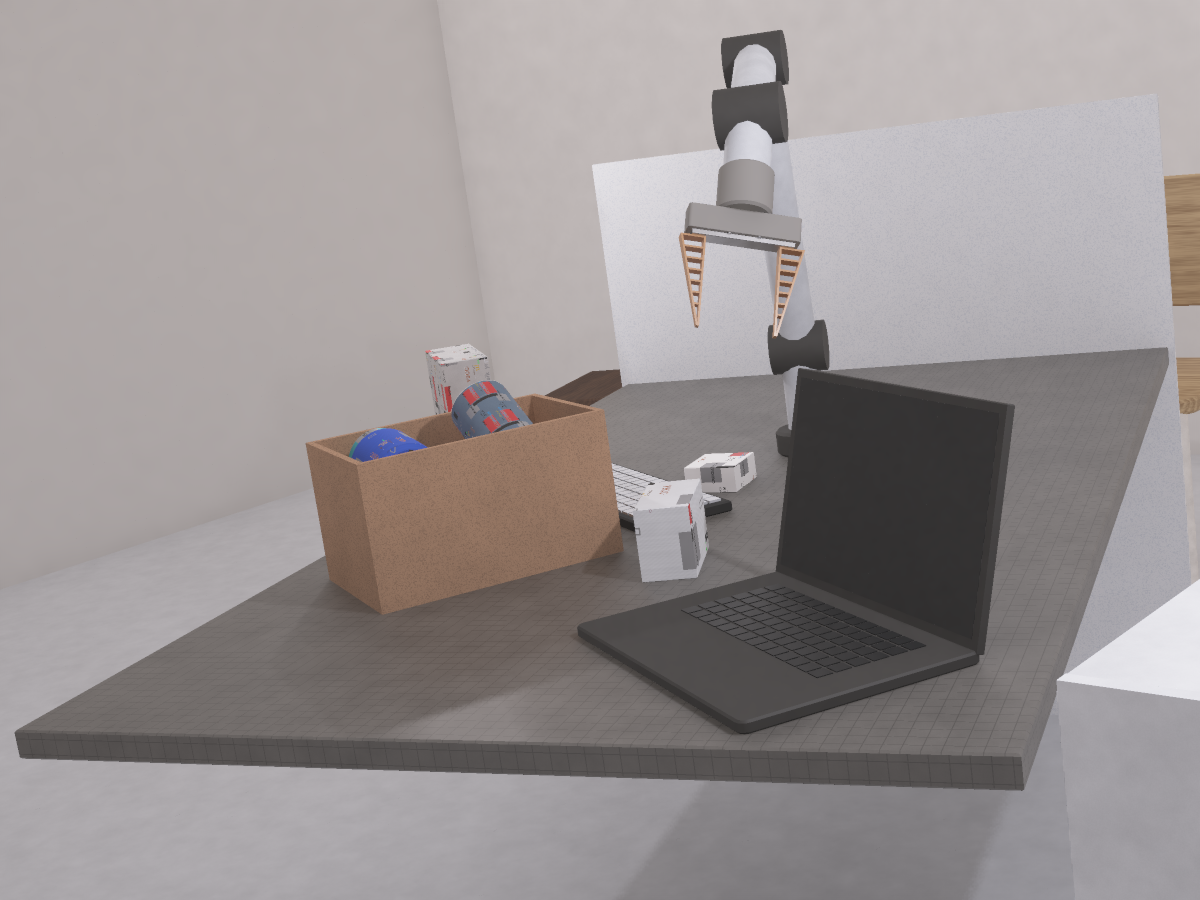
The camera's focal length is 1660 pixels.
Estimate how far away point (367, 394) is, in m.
5.966
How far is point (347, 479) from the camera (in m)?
1.838
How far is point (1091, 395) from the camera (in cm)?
243.7
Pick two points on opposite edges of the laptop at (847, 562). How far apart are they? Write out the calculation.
Physical size ~ 36.2 cm
Edge pixels: (714, 718), (987, 400)
Apparent size = sqrt((987 - 714)**2 + (718 - 400)**2) = 419 px
